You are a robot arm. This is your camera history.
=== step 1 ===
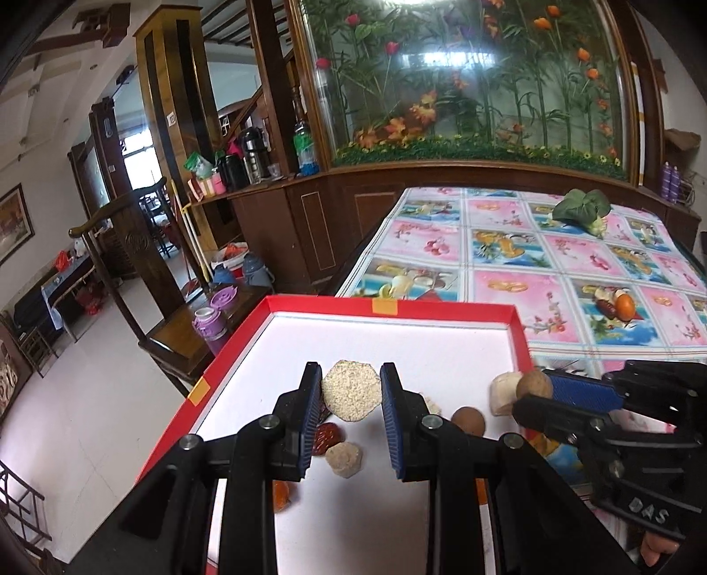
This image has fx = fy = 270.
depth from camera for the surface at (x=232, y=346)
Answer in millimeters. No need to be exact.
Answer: Approx. 246 millimetres
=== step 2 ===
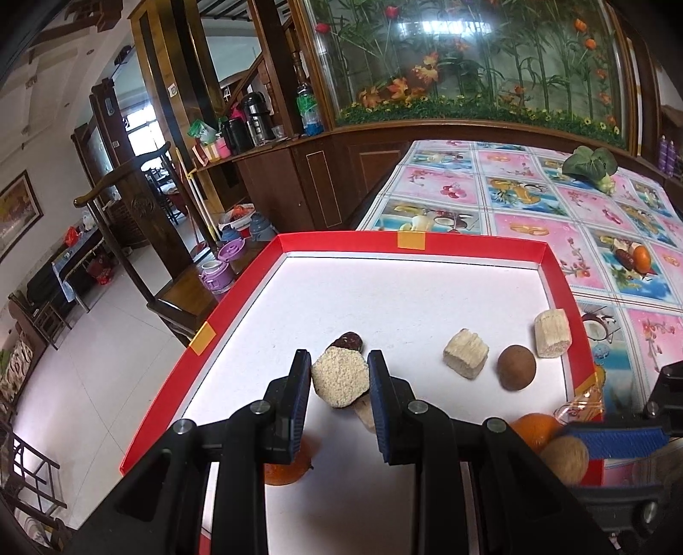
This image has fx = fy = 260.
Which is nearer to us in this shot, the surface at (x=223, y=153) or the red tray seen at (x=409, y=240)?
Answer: The red tray seen at (x=409, y=240)
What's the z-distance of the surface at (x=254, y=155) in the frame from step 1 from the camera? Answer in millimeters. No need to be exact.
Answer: Approx. 1525 millimetres
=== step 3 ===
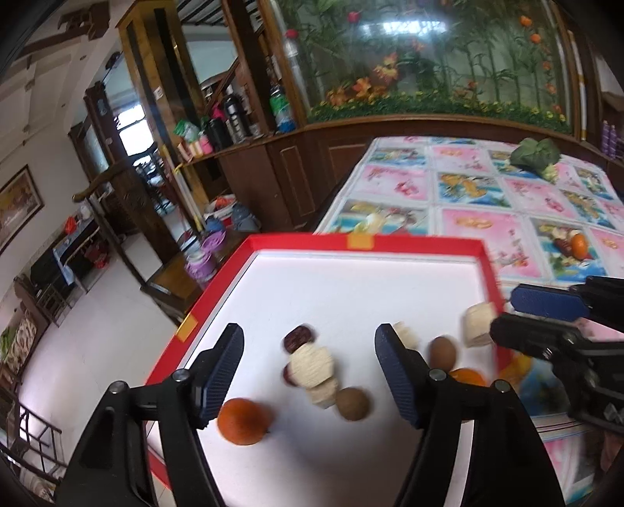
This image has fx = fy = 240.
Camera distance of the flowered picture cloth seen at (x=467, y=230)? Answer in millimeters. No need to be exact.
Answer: Approx. 258 millimetres
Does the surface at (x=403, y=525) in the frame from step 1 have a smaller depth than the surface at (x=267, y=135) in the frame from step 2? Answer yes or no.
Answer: Yes
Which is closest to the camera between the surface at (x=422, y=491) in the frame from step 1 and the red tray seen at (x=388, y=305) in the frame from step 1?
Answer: The surface at (x=422, y=491) in the frame from step 1
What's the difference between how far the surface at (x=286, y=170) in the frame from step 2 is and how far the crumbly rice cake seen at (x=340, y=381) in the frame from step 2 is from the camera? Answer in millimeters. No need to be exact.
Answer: Approx. 1245 millimetres
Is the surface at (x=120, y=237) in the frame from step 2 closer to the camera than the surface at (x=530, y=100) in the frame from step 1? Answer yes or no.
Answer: No
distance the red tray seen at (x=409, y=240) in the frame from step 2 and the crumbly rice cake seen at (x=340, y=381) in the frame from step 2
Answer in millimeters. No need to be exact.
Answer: Approx. 149 millimetres
